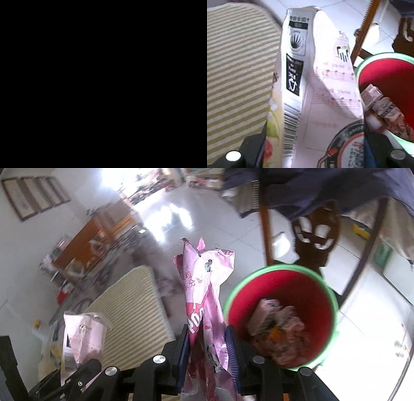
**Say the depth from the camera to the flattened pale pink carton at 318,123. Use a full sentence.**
The flattened pale pink carton at 318,123 appears at a camera distance of 9.3 cm.

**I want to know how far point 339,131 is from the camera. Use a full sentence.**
In this image, the depth of point 339,131 is roughly 9.2 cm.

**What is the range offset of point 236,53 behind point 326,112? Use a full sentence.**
Compared with point 326,112, point 236,53 is farther from the lens by 18.0 cm.

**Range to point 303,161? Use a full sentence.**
Seen from the camera, point 303,161 lies at a depth of 8.4 cm.

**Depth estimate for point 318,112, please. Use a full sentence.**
From where the picture was taken, point 318,112 is about 9.5 cm away.

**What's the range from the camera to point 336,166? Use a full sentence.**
Point 336,166 sits 8.4 cm from the camera.

